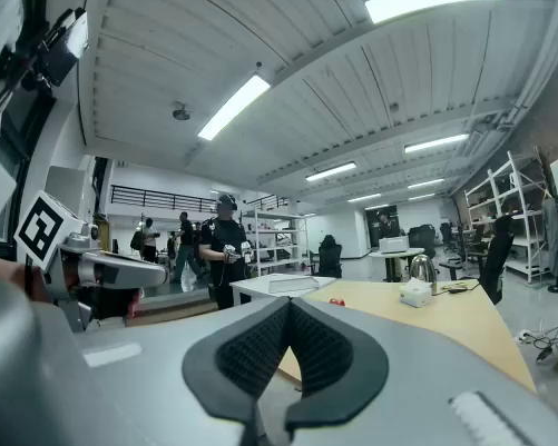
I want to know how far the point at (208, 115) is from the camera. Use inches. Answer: around 78.6 inches
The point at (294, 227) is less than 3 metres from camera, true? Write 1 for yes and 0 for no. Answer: 0
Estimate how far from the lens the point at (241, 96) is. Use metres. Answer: around 1.355 metres
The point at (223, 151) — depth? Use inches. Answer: around 118.1 inches
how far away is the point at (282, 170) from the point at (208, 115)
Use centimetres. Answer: around 218.2 centimetres
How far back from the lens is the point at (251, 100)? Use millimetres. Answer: around 1419 millimetres
